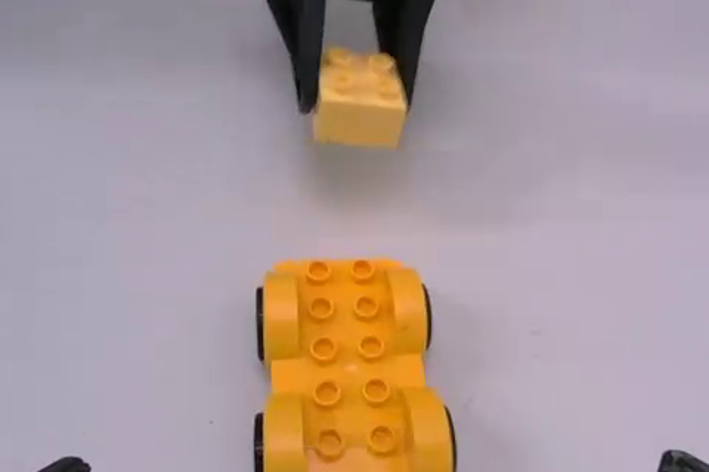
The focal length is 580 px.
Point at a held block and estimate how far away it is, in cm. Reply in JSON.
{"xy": [362, 114], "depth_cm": 21.0}
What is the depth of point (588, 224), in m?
0.271
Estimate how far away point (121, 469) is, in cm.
18.9
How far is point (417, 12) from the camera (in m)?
0.219
